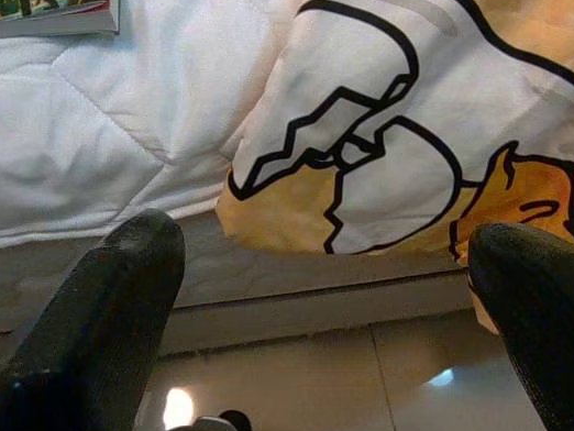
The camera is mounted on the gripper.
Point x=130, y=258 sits 0.076 meters from the camera.
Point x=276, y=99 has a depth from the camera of 0.248 meters.
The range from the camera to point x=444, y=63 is 0.253 meters.
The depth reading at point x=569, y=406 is 0.072 meters.
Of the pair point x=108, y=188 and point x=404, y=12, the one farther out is point x=108, y=188.
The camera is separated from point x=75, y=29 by 0.258 meters.
